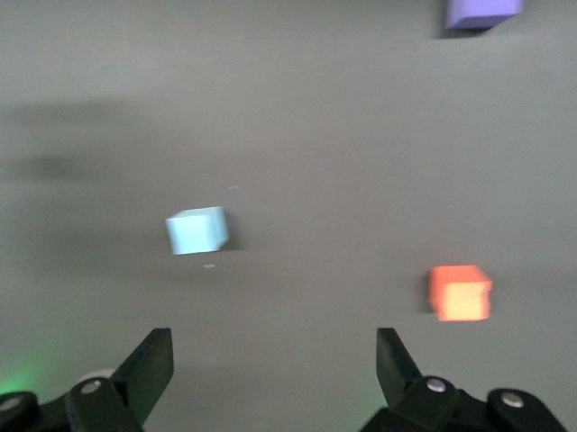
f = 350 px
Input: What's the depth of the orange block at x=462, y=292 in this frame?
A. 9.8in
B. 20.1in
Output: B
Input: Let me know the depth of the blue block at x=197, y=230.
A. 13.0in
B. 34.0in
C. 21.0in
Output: C
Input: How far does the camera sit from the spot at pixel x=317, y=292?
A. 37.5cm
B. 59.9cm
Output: B
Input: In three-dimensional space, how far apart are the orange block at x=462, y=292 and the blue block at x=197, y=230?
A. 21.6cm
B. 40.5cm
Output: B
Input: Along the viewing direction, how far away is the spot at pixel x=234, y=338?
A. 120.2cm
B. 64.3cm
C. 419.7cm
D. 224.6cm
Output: B
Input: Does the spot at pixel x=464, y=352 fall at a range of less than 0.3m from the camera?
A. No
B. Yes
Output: A
